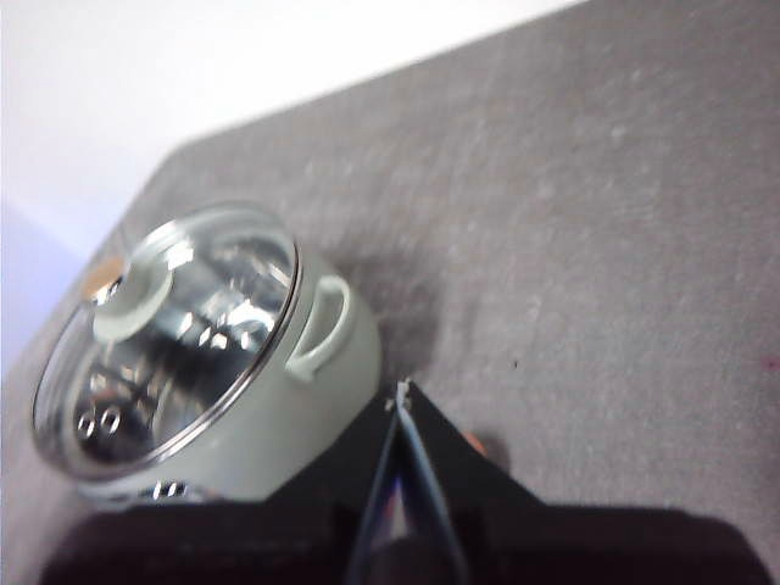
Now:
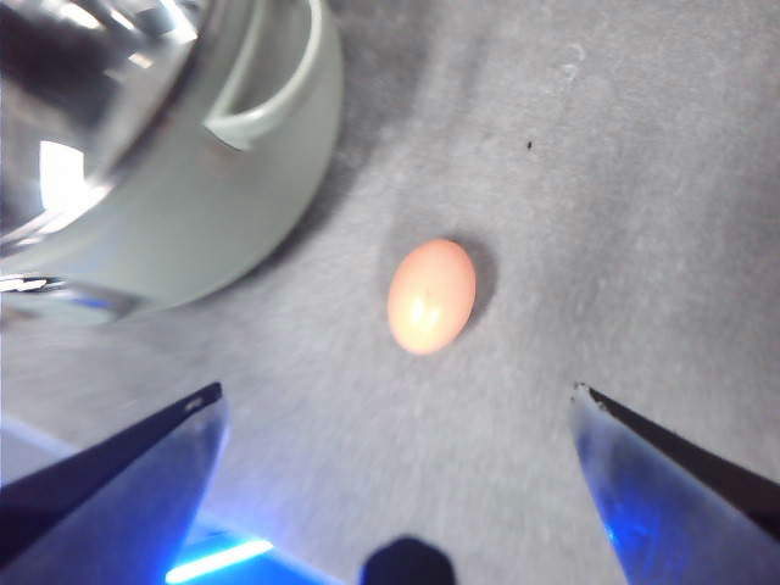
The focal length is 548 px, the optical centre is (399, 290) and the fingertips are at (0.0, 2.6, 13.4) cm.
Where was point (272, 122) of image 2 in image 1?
[325, 355]
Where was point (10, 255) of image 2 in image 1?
[153, 467]
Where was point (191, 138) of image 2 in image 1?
[276, 375]
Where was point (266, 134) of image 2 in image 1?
[322, 365]
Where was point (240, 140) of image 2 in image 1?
[305, 373]
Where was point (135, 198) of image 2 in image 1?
[240, 417]
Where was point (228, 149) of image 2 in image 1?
[298, 381]
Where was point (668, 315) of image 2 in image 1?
[646, 463]
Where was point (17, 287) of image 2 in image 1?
[156, 489]
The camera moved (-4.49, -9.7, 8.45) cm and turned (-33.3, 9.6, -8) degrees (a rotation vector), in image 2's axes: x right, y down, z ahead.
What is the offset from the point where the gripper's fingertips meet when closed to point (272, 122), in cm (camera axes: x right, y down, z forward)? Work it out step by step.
In image 1: (325, 355)
Lens distortion: small
Without the rotation = (325, 355) rotated by (33.3, -9.6, 8) degrees = (226, -9)
Parallax in y = -9 − 122 = -131 px
Pixels from centre = -9 − 290 = -299 px
Depth = (focal length × move down − pixels from centre × move ahead) ÷ parallax = (548 × (-9.7) − (-299) × 8.45) ÷ (-131) = (-5315.6 − (-2526.55)) ÷ (-131) = -2789.05 ÷ (-131) = 21.3 cm
Right of the camera = (x − centre x) × depth ÷ focal length = (272 − 399) × 21.3 ÷ 548 = -4.9 cm
Down from the camera = (y − centre y) × depth ÷ focal length = (122 − 290) × 21.3 ÷ 548 = -6.5 cm
From the fingertips = (right, down, depth) − fingertips = (-4.9, -6.5, 21.3) − (0.0, 2.6, 13.4) = (-4.9, -9.1, 7.9) cm
Would closing now pinch that exact spot? no
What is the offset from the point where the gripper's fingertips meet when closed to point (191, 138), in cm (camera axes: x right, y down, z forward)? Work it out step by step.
In image 1: (276, 375)
Lens distortion: small
Without the rotation = (276, 375) rotated by (33.3, -9.6, 8) degrees = (167, 6)
Parallax in y = 6 − 138 = -132 px
Pixels from centre = 6 − 290 = -284 px
Depth = (focal length × move down − pixels from centre × move ahead) ÷ parallax = (548 × (-9.7) − (-284) × 8.45) ÷ (-132) = (-5315.6 − (-2399.8)) ÷ (-132) = -2915.8 ÷ (-132) = 22.1 cm
Right of the camera = (x − centre x) × depth ÷ focal length = (191 − 399) × 22.1 ÷ 548 = -8.4 cm
Down from the camera = (y − centre y) × depth ÷ focal length = (138 − 290) × 22.1 ÷ 548 = -6.1 cm
From the fingertips = (right, down, depth) − fingertips = (-8.4, -6.1, 22.1) − (0.0, 2.6, 13.4) = (-8.4, -8.7, 8.7) cm
Would closing now pinch that exact spot? no
